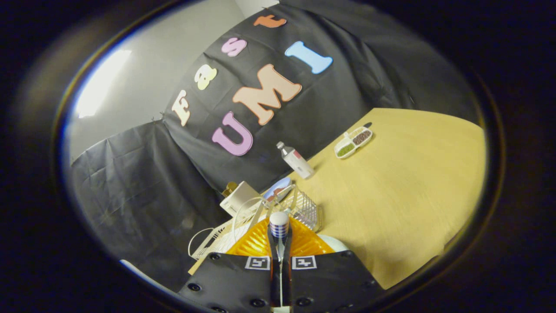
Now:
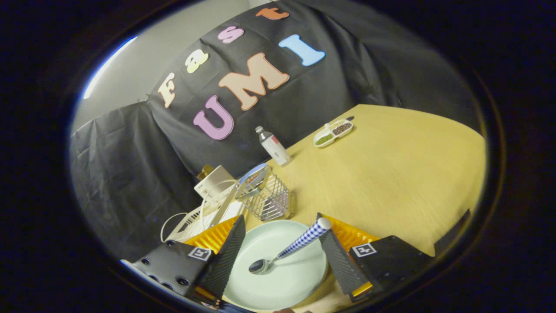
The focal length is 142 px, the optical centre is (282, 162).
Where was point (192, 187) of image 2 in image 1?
[217, 203]
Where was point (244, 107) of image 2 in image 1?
[261, 121]
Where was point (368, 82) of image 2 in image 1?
[379, 84]
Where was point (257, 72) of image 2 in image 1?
[269, 85]
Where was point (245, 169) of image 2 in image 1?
[268, 182]
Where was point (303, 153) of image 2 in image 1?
[325, 165]
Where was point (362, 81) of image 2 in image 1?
[373, 83]
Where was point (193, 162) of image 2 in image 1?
[216, 179]
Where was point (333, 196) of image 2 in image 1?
[360, 209]
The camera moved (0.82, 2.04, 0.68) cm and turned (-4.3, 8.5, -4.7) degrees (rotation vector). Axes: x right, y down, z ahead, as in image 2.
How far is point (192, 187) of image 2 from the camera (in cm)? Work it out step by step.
In image 1: (217, 203)
Lens distortion: too large to triangulate
Depth by eye ≈ 97.9 cm
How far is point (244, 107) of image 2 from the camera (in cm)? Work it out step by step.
In image 1: (261, 121)
Lens distortion: too large to triangulate
Depth by eye ≈ 79.8 cm
